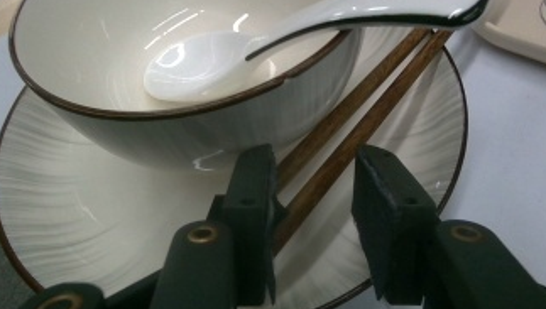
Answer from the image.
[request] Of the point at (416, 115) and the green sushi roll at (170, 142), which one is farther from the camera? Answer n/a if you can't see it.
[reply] n/a
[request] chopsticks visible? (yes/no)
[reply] Yes
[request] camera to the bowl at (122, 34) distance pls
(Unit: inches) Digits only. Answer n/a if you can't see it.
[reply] 6.0
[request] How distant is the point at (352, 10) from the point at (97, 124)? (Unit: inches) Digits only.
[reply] 2.8
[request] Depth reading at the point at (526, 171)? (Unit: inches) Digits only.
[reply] 5.8
